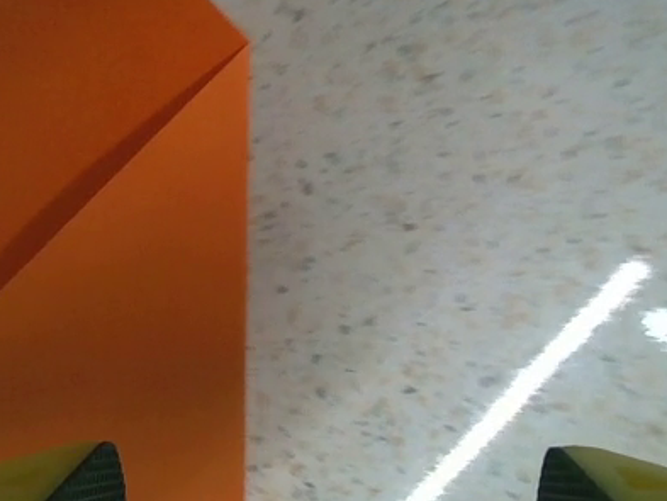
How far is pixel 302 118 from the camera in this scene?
6.40 inches

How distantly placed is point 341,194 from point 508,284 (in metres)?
0.048

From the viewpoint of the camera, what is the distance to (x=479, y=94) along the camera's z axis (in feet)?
0.553

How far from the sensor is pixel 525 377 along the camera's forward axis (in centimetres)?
17.0

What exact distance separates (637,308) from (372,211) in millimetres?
75

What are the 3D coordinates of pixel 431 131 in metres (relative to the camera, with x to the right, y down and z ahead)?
(0.025, -0.030, 0.167)

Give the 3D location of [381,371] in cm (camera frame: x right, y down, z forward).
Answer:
(1.2, 3.0, 16.6)

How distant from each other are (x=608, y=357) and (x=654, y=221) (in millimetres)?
38

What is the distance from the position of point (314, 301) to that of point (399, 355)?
2.5 centimetres

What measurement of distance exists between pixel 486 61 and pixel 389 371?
82mm

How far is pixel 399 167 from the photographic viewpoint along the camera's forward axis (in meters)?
0.166

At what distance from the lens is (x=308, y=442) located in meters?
0.163

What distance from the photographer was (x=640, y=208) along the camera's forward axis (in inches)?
6.87

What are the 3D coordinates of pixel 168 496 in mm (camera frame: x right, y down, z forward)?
(-37, 55, 147)

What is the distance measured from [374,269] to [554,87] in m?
0.067

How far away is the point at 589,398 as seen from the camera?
0.566 ft

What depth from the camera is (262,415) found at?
16.2 centimetres

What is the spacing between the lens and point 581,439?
0.172 meters
